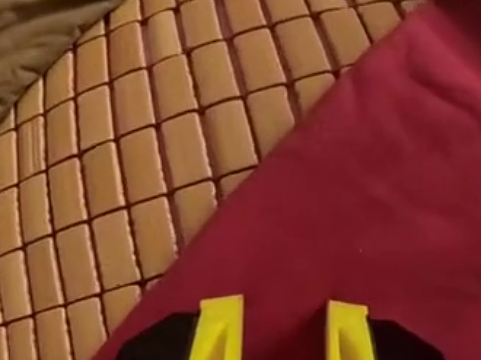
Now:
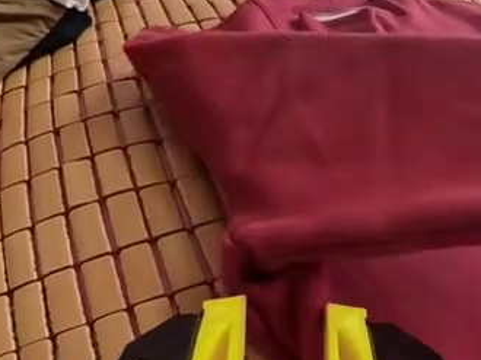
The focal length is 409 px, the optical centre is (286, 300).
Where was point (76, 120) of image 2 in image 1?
[341, 4]
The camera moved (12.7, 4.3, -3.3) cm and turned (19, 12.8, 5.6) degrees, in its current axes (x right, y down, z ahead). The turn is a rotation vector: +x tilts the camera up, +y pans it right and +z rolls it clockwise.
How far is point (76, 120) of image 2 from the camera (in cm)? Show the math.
In image 1: (341, 4)
Lens distortion: too large to triangulate
Estimated depth ≈ 26.5 cm
